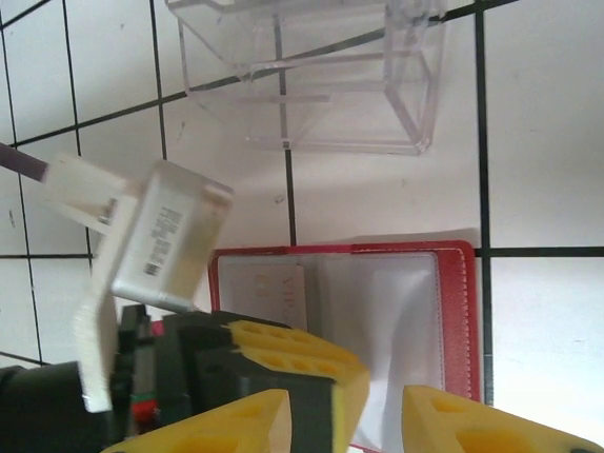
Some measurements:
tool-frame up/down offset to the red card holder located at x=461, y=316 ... 0.030 meters down.
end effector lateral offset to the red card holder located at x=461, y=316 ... 0.051 meters to the right.
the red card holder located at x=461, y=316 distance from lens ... 0.178 meters.
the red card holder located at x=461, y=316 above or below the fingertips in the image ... Above.
